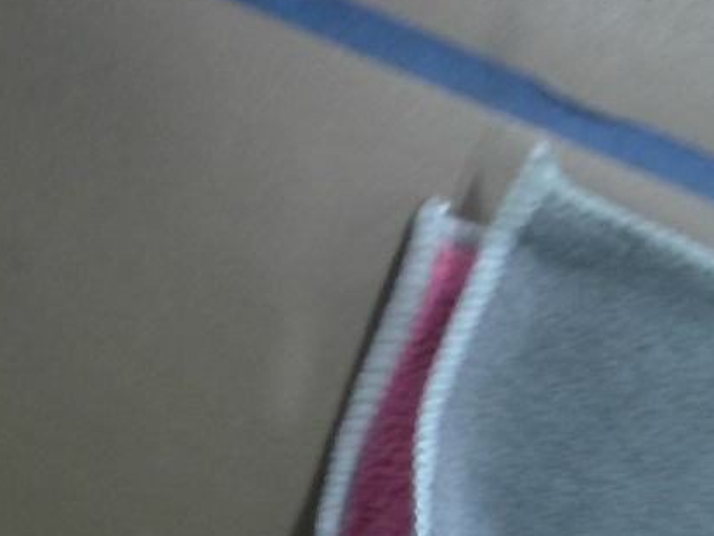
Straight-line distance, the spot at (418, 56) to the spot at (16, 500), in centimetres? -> The distance is about 12 cm.
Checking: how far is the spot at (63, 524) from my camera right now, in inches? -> Close to 6 in.
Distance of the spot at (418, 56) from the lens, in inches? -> Estimated at 7 in.
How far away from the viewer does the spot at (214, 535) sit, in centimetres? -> That's 17 cm.
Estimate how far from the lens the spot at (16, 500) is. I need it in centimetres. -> Looks like 16 cm.
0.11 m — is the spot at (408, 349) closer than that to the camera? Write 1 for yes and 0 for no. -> 0
